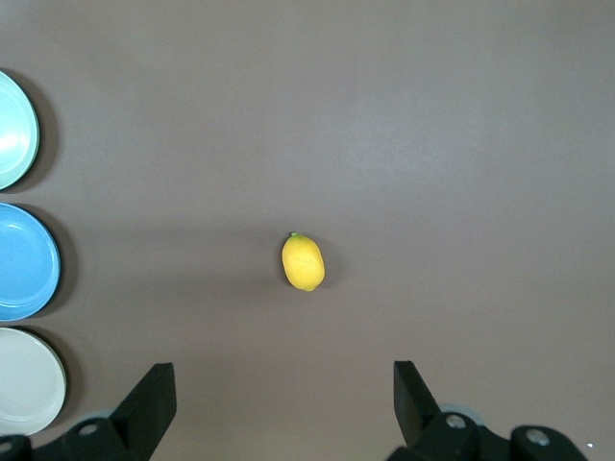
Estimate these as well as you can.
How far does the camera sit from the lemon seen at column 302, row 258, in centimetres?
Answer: roughly 55 centimetres
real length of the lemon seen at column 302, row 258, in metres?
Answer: roughly 0.09 metres
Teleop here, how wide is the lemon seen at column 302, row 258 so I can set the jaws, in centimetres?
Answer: roughly 6 centimetres
